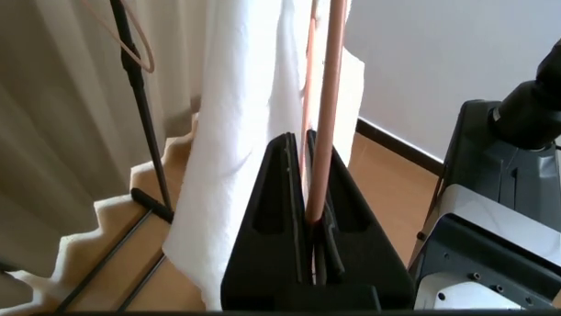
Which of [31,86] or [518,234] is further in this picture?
[31,86]

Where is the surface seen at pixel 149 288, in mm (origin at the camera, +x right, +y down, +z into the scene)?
(-473, 473, 1053)

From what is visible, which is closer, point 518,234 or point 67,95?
point 518,234

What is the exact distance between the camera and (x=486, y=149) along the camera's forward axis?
44.3 centimetres

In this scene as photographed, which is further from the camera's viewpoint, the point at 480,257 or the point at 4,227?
the point at 4,227

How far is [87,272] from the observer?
1.041 m

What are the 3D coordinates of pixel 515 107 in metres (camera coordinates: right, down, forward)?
(0.337, -0.073, 0.423)

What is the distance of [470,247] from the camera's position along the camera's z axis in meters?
0.376

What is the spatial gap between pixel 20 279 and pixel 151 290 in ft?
1.303

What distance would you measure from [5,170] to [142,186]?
569mm

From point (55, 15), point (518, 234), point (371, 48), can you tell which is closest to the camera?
point (518, 234)

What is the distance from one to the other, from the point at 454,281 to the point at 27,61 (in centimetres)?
83.2

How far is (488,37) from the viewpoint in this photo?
1105 millimetres

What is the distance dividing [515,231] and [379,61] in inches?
46.69

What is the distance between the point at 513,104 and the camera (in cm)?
42.7

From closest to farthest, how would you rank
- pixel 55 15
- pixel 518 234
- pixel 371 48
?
1. pixel 518 234
2. pixel 55 15
3. pixel 371 48

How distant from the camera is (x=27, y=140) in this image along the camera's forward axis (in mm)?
681

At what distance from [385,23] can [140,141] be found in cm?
110.9

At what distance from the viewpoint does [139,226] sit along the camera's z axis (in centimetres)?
117.3

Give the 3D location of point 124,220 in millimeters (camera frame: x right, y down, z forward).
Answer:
(-624, 249, 1170)

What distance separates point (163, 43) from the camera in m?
0.899

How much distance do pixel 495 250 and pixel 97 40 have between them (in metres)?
0.872

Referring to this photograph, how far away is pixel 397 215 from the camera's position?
1418mm
